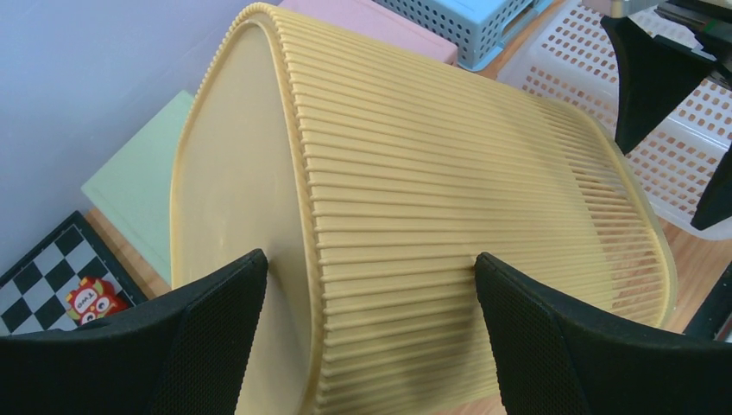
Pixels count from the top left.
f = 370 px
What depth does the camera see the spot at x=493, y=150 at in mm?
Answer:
202 mm.
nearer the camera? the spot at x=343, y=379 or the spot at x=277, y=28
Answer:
The spot at x=343, y=379.
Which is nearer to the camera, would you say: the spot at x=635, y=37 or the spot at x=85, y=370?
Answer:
The spot at x=85, y=370.
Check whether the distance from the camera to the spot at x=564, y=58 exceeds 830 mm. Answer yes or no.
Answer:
No.
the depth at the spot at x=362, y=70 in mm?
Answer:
174 mm.
